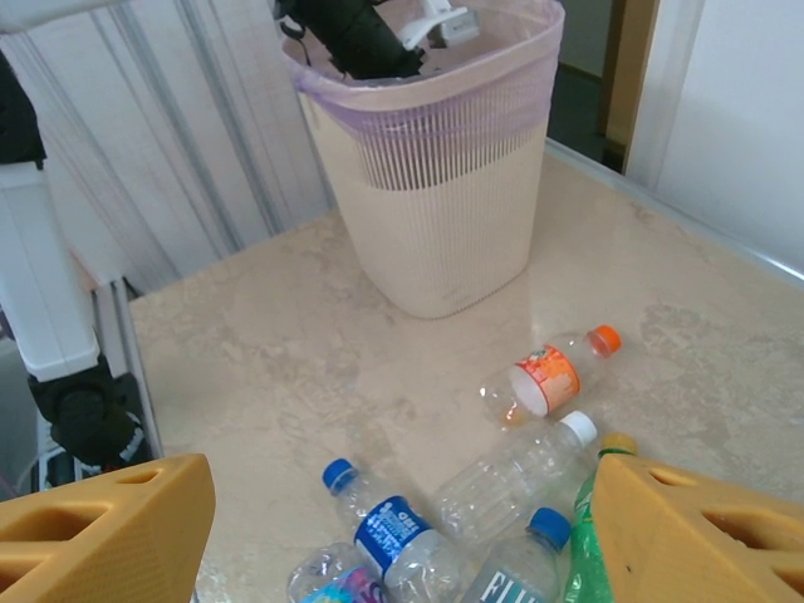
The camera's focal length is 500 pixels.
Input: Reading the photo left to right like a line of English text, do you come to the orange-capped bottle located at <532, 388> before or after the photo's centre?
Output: After
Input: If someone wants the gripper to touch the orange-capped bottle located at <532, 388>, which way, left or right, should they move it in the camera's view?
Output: Right
